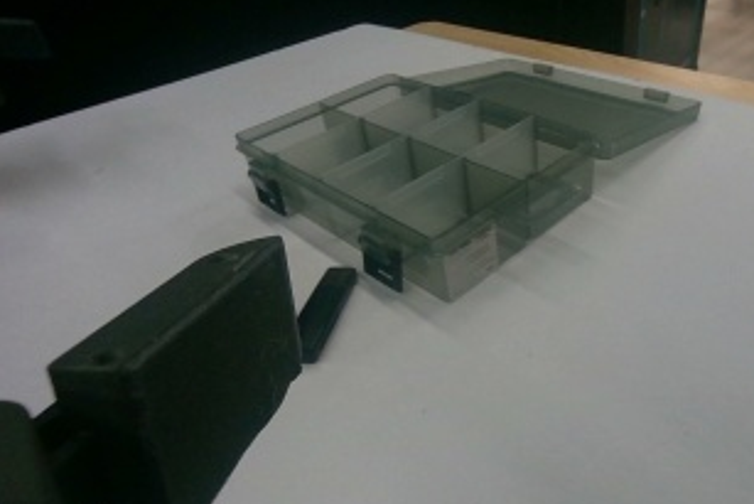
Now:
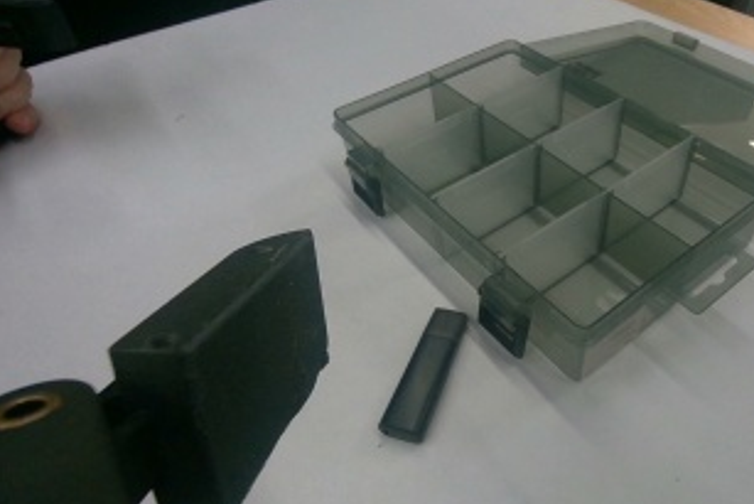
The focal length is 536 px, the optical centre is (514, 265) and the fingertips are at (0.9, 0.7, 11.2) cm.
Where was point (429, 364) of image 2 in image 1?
[322, 305]
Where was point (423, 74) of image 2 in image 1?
[315, 104]
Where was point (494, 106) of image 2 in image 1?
[374, 117]
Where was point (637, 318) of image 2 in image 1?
[489, 243]
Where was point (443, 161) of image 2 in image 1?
[332, 156]
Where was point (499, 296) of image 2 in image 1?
[375, 239]
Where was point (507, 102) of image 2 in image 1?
[385, 113]
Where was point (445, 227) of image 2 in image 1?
[327, 196]
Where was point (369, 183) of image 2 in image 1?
[269, 185]
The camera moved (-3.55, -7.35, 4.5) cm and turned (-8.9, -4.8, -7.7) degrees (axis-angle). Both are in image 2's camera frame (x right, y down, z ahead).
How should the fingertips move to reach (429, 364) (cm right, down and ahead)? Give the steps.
Match in image 1: (322, 305)
Lens distortion: small
With the camera's turn undone = (322, 305) rotated by (8.9, 4.8, 7.7) degrees = (373, 199)
Disparity in y = 199 - 364 = -165 px
Pixels from centre = 199 - 265 = -66 px
Depth = (focal length × move down - pixels from centre × move ahead) / disparity = (536 × (-7.35) - (-66) × 4.5) / (-165) = (-3939.6 - (-297)) / (-165) = -3642.6 / (-165) = 22.1 cm
Right of the camera = (x - centre x) × depth / focal length = (429 - 514) × 22.1 / 536 = -3.5 cm
Down from the camera = (y - centre y) × depth / focal length = (364 - 265) × 22.1 / 536 = 4.1 cm
From the fingertips = (right, down, depth) - fingertips = (-3.5, 4.1, 22.1) - (0.9, 0.7, 11.2) = (-4.4, 3.4, 10.9) cm
Would closing now pinch that exact spot? no
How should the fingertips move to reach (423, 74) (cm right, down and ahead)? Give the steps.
Match in image 1: (315, 104)
Lens distortion: small
With the camera's turn undone = (315, 104) rotated by (8.9, 4.8, 7.7) degrees = (383, -10)
Disparity in y = -10 - 74 = -84 px
Pixels from centre = -10 - 265 = -275 px
Depth = (focal length × move down - pixels from centre × move ahead) / disparity = (536 × (-7.35) - (-275) × 4.5) / (-84) = (-3939.6 - (-1237.5)) / (-84) = -2702.1 / (-84) = 32.2 cm
Right of the camera = (x - centre x) × depth / focal length = (423 - 514) × 32.2 / 536 = -5.5 cm
Down from the camera = (y - centre y) × depth / focal length = (74 - 265) × 32.2 / 536 = -11.5 cm
From the fingertips = (right, down, depth) - fingertips = (-5.5, -11.5, 32.2) - (0.9, 0.7, 11.2) = (-6.4, -12.2, 21.0) cm
Would closing now pinch that exact spot? no
